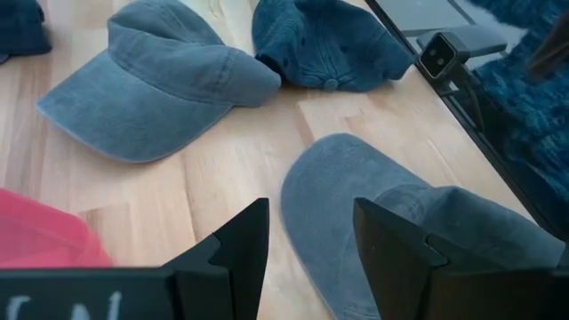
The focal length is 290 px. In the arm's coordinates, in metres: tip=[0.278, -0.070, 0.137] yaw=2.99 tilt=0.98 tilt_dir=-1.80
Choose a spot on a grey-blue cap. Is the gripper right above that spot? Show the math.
Grey-blue cap: at (160, 80)
Going straight down, the gripper lands at: (277, 295)
Offset right in the image ≈ -0.120 m
Offset up in the image ≈ 0.169 m
Image right, in the arm's axes = (cos(yaw), sin(yaw)) = (cos(2.99), sin(2.99)) = (-0.989, 0.151)
Image up, in the arm's axes = (-sin(yaw), cos(yaw)) = (-0.151, -0.989)
Move = offset right × image right + offset up × image up = -0.120 × (-0.989, 0.151) + 0.169 × (-0.151, -0.989) = (0.093, -0.185) m
New position = tip + move = (0.278, -0.070) + (0.093, -0.185) = (0.371, -0.255) m
Distance to move = √(0.093² + (-0.185)²) = 0.207 m
Lined up (within 0.02 m)? 0.207 ≥ 0.02, so no
